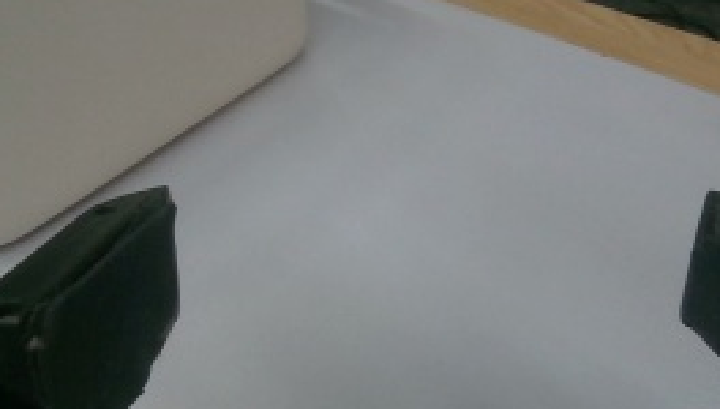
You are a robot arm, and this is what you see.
<question>For this image, determine the depth of the point at [159, 265]. Report lengths in centimeters. Round it.</question>
<answer>8 centimeters.</answer>
<question>What is the depth value of the point at [645, 126], in centimeters? Round it.</question>
<answer>33 centimeters.</answer>
<question>How far does the point at [688, 189] sit from the point at [587, 140], in centimeters? Round it.</question>
<answer>6 centimeters.</answer>
<question>Let me know the depth of the point at [304, 20]. Report lengths in centimeters. Round it.</question>
<answer>37 centimeters.</answer>
<question>From this vantage point, how far off is the point at [94, 290], in centimeters? Round it.</question>
<answer>7 centimeters.</answer>
<question>Estimate the distance between the camera and the point at [585, 175]. Report lengths in centimeters. Round it.</question>
<answer>31 centimeters.</answer>
